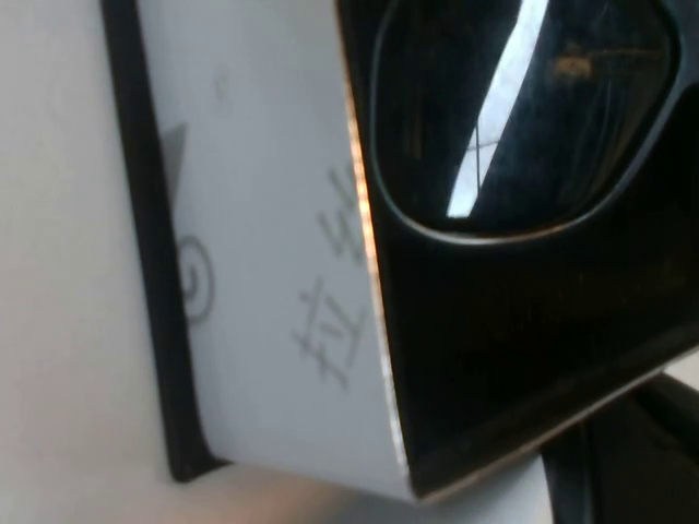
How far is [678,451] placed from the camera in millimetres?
84

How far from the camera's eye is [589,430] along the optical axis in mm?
89

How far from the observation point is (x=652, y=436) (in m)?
0.087

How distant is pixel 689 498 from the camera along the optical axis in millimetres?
75

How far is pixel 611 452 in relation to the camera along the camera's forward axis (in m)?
0.083

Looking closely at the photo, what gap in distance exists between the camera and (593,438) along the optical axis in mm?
87
